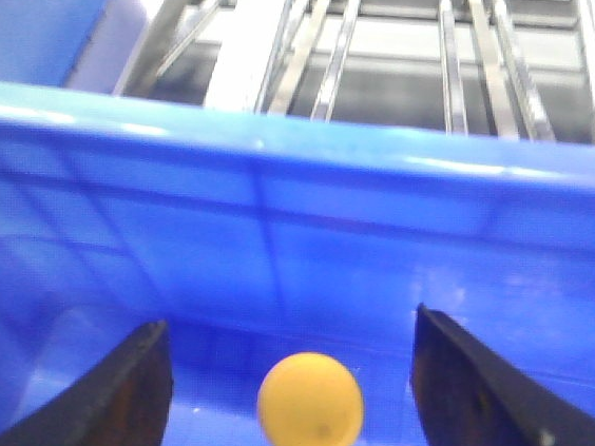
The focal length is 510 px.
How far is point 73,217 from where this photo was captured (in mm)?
196

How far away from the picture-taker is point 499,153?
5.37 inches

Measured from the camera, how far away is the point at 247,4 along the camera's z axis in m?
0.426

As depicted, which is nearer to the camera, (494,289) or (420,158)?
(420,158)

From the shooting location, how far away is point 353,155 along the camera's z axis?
139 millimetres

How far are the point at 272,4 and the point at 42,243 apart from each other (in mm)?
292

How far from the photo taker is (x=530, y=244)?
0.155 m

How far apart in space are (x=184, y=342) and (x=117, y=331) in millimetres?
37

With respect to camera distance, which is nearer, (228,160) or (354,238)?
(228,160)

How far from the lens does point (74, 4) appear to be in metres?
0.377

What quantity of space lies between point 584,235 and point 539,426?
0.301ft

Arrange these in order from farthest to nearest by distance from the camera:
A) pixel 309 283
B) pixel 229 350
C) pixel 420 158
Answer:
pixel 229 350 > pixel 309 283 > pixel 420 158

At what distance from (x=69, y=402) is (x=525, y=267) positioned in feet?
0.454

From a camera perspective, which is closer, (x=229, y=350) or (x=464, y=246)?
(x=464, y=246)

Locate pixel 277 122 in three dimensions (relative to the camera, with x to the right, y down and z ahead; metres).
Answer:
(-0.006, -0.028, 0.145)

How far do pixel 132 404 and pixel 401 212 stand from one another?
92 mm

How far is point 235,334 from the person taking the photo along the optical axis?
27.6 centimetres

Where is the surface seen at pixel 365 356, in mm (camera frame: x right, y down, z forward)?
(34, 67, 263)

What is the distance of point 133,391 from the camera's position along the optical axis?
93mm

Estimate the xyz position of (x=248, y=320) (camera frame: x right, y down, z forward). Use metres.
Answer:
(-0.025, 0.049, 0.261)

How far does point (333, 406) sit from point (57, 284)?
0.523 ft

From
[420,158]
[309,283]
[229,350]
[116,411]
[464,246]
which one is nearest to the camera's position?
[116,411]

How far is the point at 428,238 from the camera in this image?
0.531ft
